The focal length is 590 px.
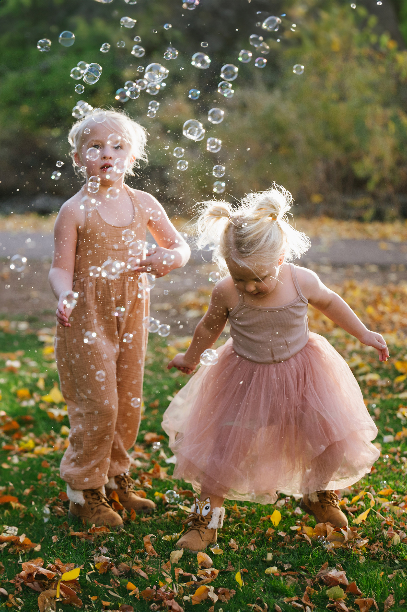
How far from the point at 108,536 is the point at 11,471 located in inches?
41.7

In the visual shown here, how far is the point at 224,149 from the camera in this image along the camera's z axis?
11875 millimetres

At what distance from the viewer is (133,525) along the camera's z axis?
2689 millimetres

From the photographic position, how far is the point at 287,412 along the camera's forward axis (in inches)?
94.7

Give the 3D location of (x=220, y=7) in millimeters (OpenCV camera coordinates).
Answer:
(442, -7797, 15414)

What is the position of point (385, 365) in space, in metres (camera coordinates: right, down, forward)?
(1.43, 0.46, 4.62)

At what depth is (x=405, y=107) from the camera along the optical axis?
12.7m

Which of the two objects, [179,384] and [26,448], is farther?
[179,384]

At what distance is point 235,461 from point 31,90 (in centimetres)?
1630

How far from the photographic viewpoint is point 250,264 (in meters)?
2.29

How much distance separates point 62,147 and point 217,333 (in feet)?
27.5

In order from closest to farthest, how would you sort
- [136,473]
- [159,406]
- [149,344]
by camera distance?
[136,473], [159,406], [149,344]

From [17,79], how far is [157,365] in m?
14.7

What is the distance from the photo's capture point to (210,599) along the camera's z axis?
84.0 inches

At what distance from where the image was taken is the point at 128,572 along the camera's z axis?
7.66ft

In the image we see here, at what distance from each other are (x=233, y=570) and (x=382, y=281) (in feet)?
19.5

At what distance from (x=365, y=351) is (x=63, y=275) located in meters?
3.22

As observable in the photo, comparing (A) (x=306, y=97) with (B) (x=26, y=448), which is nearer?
(B) (x=26, y=448)

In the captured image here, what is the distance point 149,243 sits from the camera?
3109mm

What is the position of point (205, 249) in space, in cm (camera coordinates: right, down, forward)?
(1, -27, 281)

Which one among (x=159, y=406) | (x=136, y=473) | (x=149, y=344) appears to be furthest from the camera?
(x=149, y=344)

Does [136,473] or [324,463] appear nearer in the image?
[324,463]

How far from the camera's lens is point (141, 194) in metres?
2.70
